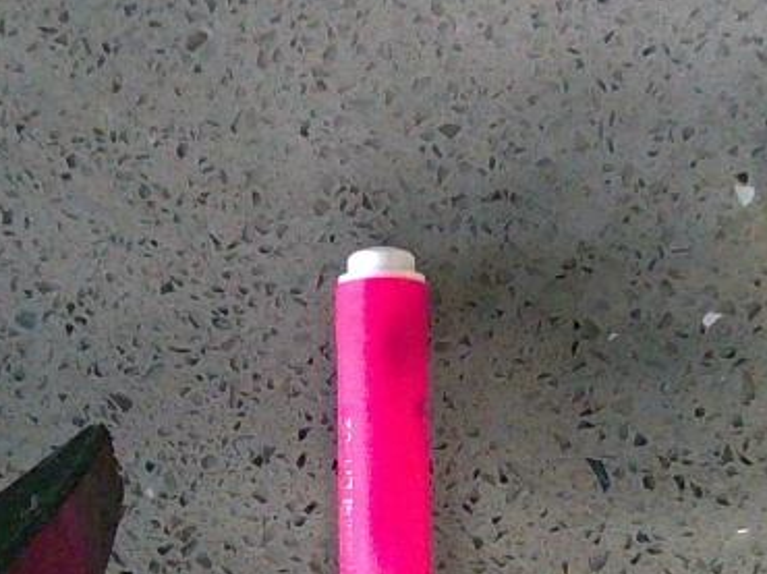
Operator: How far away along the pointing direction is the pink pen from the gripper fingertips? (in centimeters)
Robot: 1.9
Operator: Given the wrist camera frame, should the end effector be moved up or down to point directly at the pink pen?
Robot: down
